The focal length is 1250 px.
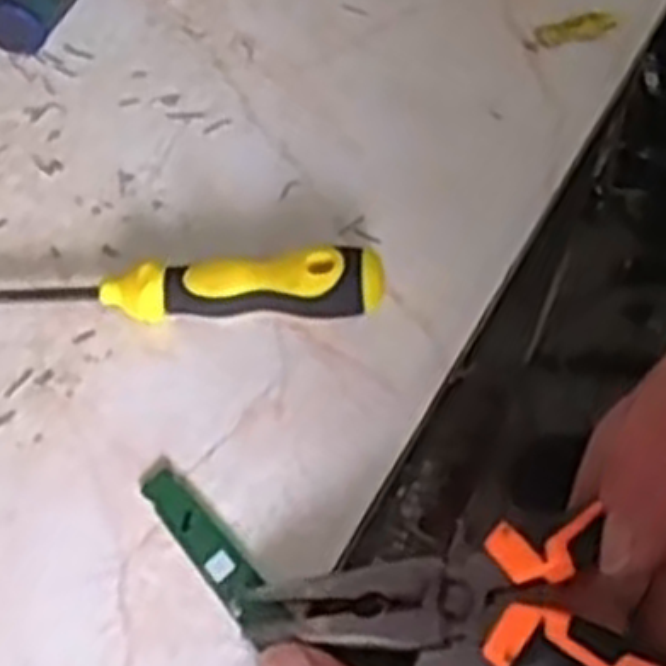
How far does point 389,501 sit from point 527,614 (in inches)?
2.93

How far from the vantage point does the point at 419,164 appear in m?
0.43

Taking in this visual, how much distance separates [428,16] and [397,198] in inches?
3.21

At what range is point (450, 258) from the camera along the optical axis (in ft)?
1.33

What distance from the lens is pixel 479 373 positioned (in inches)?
15.69

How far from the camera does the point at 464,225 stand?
1.354 feet

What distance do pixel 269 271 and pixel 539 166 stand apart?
0.10 metres

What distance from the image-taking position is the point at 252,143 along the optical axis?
433 mm

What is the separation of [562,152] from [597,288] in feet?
1.50

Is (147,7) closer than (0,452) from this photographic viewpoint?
No

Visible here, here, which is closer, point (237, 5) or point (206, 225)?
point (206, 225)

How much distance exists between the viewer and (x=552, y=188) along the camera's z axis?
16.50 inches

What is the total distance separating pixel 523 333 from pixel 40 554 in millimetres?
159

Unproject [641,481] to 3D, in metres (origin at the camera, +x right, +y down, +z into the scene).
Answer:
(0.075, 0.036, 0.306)

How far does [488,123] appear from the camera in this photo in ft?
1.42

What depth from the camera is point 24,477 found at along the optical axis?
383mm

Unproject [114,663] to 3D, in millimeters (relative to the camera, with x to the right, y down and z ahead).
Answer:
(-57, 87, 355)

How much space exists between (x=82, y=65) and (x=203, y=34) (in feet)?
0.15

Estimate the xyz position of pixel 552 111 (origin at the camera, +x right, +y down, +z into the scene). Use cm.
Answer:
(7.8, -7.8, 43.3)

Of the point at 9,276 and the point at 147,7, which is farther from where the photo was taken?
the point at 147,7

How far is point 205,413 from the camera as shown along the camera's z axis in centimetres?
39.0

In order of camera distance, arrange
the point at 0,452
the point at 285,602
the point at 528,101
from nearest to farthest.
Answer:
the point at 285,602 → the point at 0,452 → the point at 528,101

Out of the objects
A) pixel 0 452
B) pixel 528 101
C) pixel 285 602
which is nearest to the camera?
pixel 285 602
